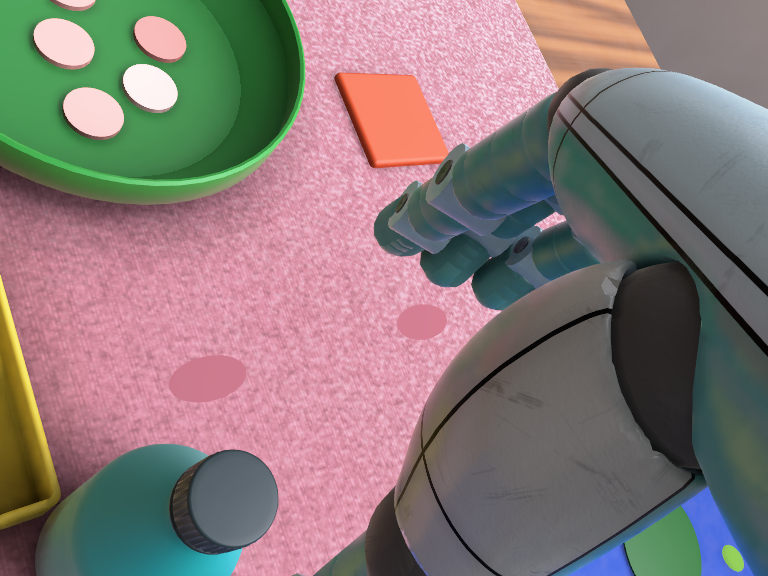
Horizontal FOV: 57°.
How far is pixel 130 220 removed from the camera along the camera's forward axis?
434 mm

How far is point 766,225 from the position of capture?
78 mm

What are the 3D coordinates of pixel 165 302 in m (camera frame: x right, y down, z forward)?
(-0.131, 0.009, 0.426)

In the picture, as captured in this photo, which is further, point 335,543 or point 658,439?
point 335,543

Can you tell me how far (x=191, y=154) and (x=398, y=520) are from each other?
40.8 cm

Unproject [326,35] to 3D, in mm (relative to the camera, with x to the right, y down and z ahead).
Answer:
(-49, -214, 599)

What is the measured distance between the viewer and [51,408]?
1.208 ft

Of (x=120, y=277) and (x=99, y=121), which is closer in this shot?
(x=120, y=277)

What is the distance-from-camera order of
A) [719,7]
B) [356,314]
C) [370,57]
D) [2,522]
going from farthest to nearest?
[719,7] → [370,57] → [356,314] → [2,522]

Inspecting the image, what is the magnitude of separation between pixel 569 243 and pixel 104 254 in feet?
0.984

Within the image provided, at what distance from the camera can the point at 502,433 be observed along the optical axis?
92 mm

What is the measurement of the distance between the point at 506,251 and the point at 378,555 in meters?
0.142

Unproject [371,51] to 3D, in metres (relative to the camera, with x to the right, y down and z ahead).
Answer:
(-0.011, -0.208, 0.623)

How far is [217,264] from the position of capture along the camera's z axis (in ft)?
1.494

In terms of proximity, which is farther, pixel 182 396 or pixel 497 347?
pixel 182 396

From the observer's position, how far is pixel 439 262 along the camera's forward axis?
0.239 metres

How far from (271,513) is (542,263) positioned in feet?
0.400

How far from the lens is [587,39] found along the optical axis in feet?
2.827

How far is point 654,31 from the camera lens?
2.534 metres

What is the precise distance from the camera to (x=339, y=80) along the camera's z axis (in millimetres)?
579

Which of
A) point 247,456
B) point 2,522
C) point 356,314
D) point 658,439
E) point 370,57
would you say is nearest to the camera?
point 658,439

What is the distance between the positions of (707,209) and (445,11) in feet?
2.231

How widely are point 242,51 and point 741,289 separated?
50.9 cm
